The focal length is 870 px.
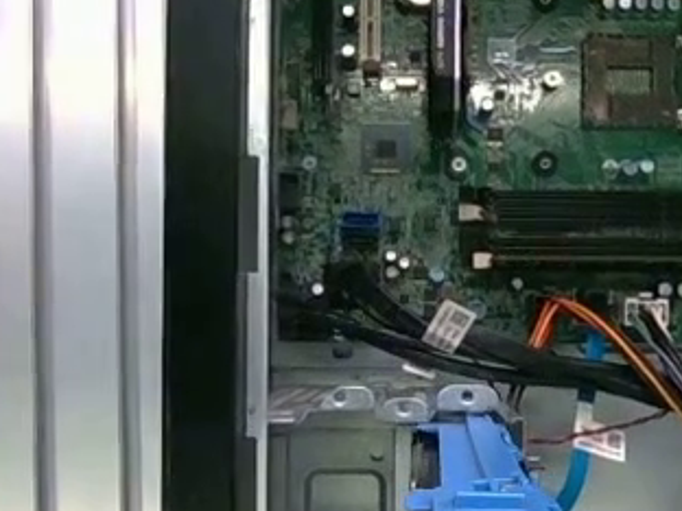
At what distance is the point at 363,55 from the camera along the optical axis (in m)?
0.384

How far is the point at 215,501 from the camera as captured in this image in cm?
23.0

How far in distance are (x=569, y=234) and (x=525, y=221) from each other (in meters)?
0.020

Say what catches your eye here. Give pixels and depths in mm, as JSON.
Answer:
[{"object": "slatted table", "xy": [18, 217], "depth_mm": 425}]

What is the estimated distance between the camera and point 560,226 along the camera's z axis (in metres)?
0.375

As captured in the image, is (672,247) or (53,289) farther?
(53,289)

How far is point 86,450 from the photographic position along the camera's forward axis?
16.29 inches

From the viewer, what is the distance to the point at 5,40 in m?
0.431

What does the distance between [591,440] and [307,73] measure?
203 millimetres

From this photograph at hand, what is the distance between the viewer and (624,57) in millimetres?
388

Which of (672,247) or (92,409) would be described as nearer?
(672,247)

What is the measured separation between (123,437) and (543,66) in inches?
10.22

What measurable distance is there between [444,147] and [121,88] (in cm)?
15.7

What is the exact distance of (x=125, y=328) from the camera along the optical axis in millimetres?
417

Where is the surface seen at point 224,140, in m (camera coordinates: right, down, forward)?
(-0.031, -0.030, 0.238)

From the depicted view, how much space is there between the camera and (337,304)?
0.358 metres

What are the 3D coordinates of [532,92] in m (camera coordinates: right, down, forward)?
(0.087, -0.073, 0.392)

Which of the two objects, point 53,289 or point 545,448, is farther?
point 53,289
